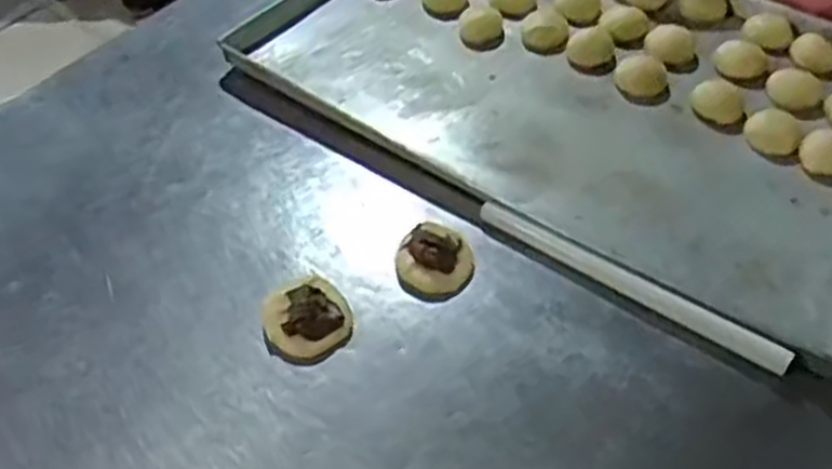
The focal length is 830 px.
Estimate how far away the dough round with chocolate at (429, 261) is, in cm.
73.7
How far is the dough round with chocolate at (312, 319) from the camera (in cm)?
70.7
